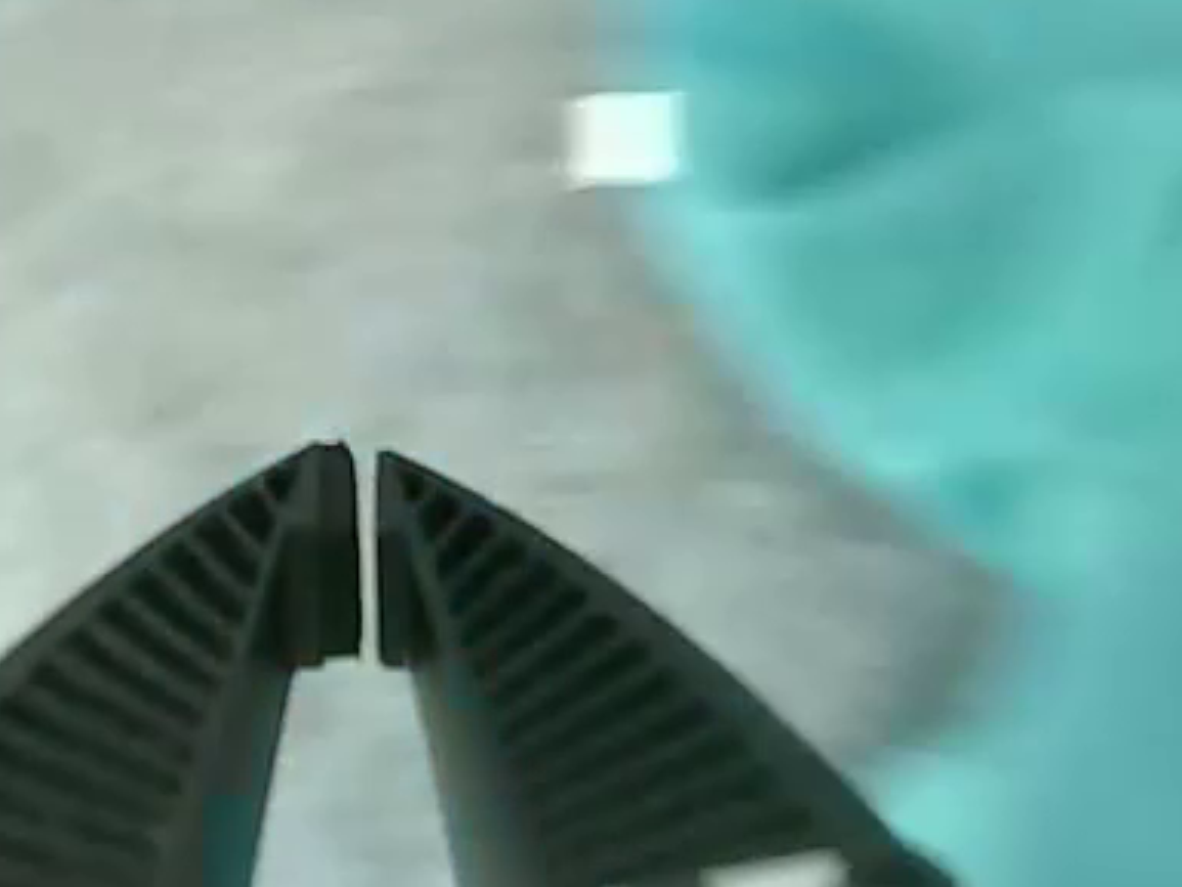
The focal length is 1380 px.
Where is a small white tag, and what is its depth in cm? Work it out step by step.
Position in the image: (624, 139)
Edge pixels: (563, 141), (680, 141)
Size in the image = 680 − 563 = 117 px
True size ≈ 1.9 cm
Depth = focal length × true size / size in the image = 1380 × 1.9 / 117 = 22.4 cm
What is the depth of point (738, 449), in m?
0.20
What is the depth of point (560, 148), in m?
0.22
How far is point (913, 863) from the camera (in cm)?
7.9
